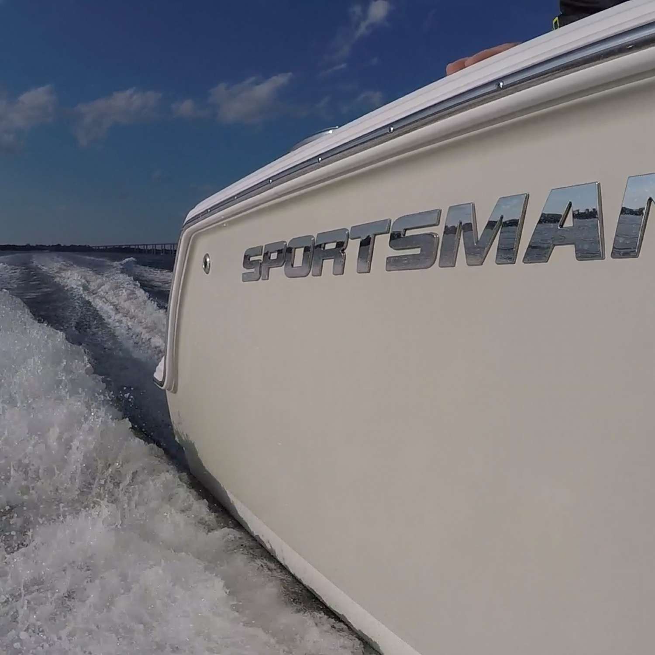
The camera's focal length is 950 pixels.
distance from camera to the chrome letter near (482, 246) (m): 1.62
